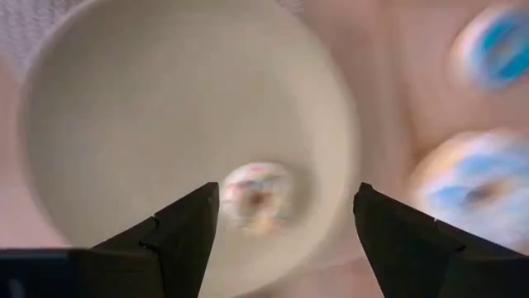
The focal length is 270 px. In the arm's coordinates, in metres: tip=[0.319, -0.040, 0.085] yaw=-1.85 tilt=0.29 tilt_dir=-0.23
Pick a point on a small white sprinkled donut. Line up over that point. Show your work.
Small white sprinkled donut: at (258, 197)
Spot straight below the gripper: (284, 174)
Gap right in the picture ≈ -0.018 m
Gap up in the picture ≈ -0.014 m
Picture right, in the arm's axes = (cos(yaw), sin(yaw)) = (cos(-1.85), sin(-1.85)) = (-0.276, -0.961)
Picture up, in the arm's axes = (-sin(yaw), cos(yaw)) = (0.961, -0.276)
Move = gap right × picture right + gap up × picture up = -0.018 × (-0.276, -0.961) + (-0.014) × (0.961, -0.276) = (-0.008, 0.021) m
New position = tip + move = (0.319, -0.040) + (-0.008, 0.021) = (0.311, -0.019) m
Distance to move = √((-0.008)² + 0.021²) = 0.022 m
Already lined up (within 0.02 m)? 0.022 ≥ 0.02, so no
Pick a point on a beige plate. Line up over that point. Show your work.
Beige plate: at (125, 124)
Spot straight below the gripper: (284, 174)
Gap right in the picture ≈ -0.106 m
Gap up in the picture ≈ 0.034 m
Picture right, in the arm's axes = (cos(yaw), sin(yaw)) = (cos(-1.85), sin(-1.85)) = (-0.276, -0.961)
Picture up, in the arm's axes = (-sin(yaw), cos(yaw)) = (0.961, -0.276)
Move = gap right × picture right + gap up × picture up = -0.106 × (-0.276, -0.961) + 0.034 × (0.961, -0.276) = (0.062, 0.092) m
New position = tip + move = (0.319, -0.040) + (0.062, 0.092) = (0.381, 0.052) m
Distance to move = √(0.062² + 0.092²) = 0.111 m
Already lined up (within 0.02 m)? 0.111 ≥ 0.02, so no
